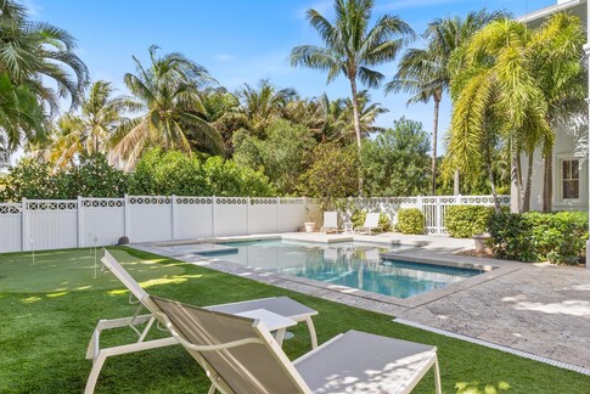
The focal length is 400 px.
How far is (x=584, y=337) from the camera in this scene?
4523mm

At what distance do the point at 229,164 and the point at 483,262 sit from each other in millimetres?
12807

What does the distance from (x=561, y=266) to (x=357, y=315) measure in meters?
6.58

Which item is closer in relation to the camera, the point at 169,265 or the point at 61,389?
the point at 61,389

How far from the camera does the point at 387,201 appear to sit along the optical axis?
1951 cm

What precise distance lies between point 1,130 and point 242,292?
1265 centimetres

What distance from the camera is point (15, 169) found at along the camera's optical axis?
1350 cm

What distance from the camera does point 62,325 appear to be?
4919mm

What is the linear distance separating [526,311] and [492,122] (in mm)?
6533

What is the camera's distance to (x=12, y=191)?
13.5m

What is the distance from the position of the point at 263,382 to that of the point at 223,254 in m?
12.3

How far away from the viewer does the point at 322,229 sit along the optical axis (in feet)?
65.4

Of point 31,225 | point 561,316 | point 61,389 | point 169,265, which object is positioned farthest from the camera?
point 31,225

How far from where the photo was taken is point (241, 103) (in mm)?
29035

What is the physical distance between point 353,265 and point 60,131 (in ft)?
93.4

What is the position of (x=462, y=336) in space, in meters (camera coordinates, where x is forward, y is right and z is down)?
(4.48, 1.89, 1.57)

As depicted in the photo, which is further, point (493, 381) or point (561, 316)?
point (561, 316)

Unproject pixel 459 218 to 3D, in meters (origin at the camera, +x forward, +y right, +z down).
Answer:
(16.42, 6.81, 0.87)

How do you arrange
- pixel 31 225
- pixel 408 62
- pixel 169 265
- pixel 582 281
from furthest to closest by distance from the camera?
pixel 408 62, pixel 31 225, pixel 169 265, pixel 582 281

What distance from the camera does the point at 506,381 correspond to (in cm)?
338

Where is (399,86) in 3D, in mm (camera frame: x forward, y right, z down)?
(22418, 5944, -6271)

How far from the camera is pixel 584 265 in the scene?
9097 millimetres

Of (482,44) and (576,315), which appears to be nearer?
(576,315)
